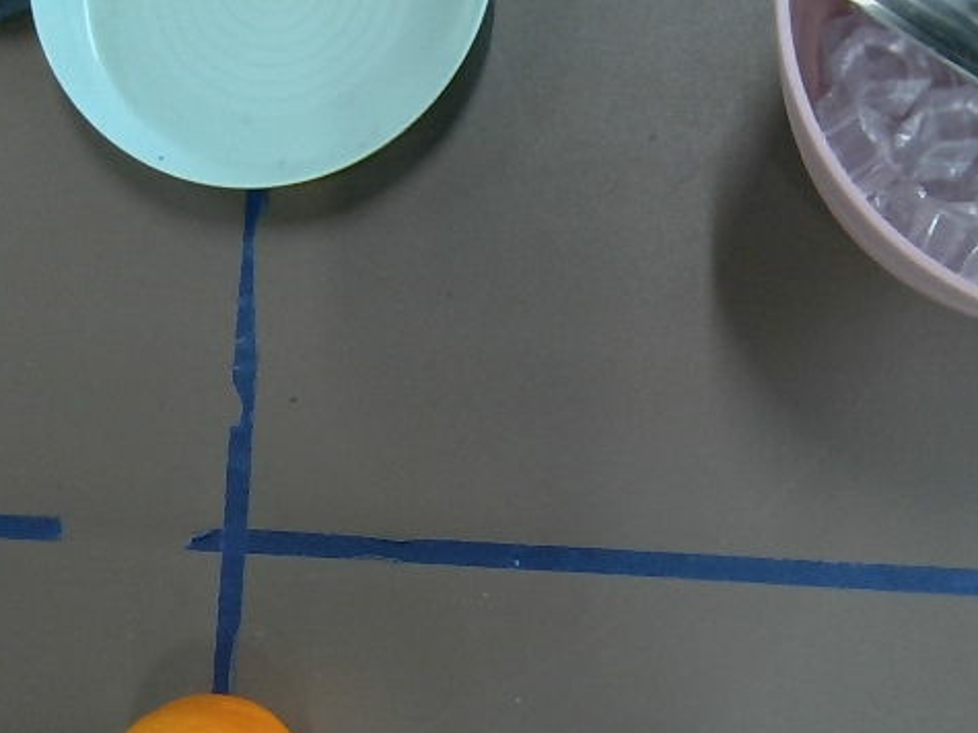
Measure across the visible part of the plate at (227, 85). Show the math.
Actual size ~ 15.2 cm
Edges: (60, 85), (445, 85)
Apparent size = 445 - 60 = 385 px
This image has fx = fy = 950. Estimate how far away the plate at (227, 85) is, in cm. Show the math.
Depth = focal length * actual size / apparent size = 950 * 15.2 / 385 = 37.5 cm
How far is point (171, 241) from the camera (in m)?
0.39
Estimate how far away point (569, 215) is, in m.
0.37
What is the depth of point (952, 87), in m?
0.31
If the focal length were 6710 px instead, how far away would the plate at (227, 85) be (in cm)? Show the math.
Depth = focal length * actual size / apparent size = 6710 * 15.2 / 385 = 264.9 cm
